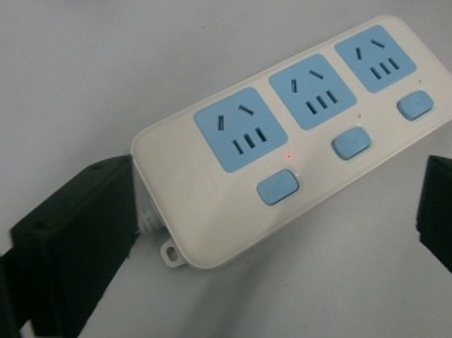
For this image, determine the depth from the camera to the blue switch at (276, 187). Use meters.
The camera is 0.154 m from the blue switch at (276, 187).
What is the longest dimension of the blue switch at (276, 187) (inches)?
Roughly 0.7 in.
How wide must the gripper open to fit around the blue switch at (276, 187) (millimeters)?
Close to 11 mm.
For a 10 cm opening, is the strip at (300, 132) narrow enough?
yep
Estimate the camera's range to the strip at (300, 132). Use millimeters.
164 mm from the camera.
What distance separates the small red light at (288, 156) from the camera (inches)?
The camera is 6.3 in from the small red light at (288, 156).
